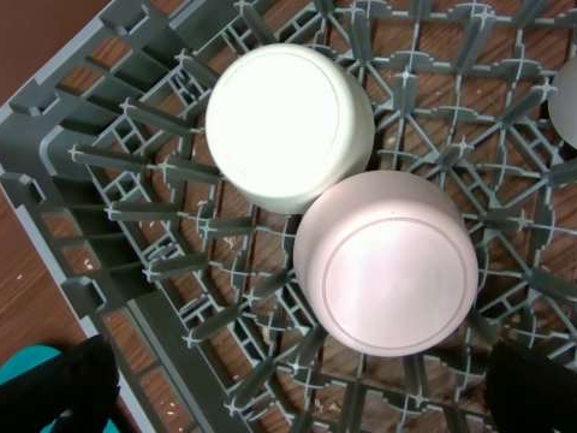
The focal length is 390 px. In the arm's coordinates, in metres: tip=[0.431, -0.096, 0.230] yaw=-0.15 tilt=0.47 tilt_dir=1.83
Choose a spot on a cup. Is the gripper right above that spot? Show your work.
Cup: at (385, 264)
Where the gripper would land: (347, 277)
Offset right in the picture ≈ 0.021 m
Offset up in the picture ≈ 0.008 m
Picture right, in the arm's axes = (cos(yaw), sin(yaw)) = (cos(-0.15), sin(-0.15)) = (0.989, -0.149)
Picture up, in the arm's axes = (-sin(yaw), cos(yaw)) = (0.149, 0.989)
Move = offset right * picture right + offset up * picture up = 0.021 * (0.989, -0.149) + 0.008 * (0.149, 0.989) = (0.022, 0.005) m
New position = tip + move = (0.431, -0.096) + (0.022, 0.005) = (0.453, -0.091) m
Length of the move = sqrt(0.022^2 + 0.005^2) = 0.023 m
Lined up (within 0.02 m)? 0.023 >= 0.02, so no
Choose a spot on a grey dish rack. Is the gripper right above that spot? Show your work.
Grey dish rack: at (96, 150)
Where the gripper would land: (347, 277)
Offset right in the picture ≈ -0.194 m
Offset up in the picture ≈ 0.083 m
Picture right, in the arm's axes = (cos(yaw), sin(yaw)) = (cos(-0.15), sin(-0.15)) = (0.989, -0.149)
Picture up, in the arm's axes = (-sin(yaw), cos(yaw)) = (0.149, 0.989)
Move = offset right * picture right + offset up * picture up = -0.194 * (0.989, -0.149) + 0.083 * (0.149, 0.989) = (-0.179, 0.111) m
New position = tip + move = (0.431, -0.096) + (-0.179, 0.111) = (0.252, 0.015) m
Length of the move = sqrt((-0.179)^2 + 0.111^2) = 0.211 m
Lined up (within 0.02 m)? 0.211 >= 0.02, so no
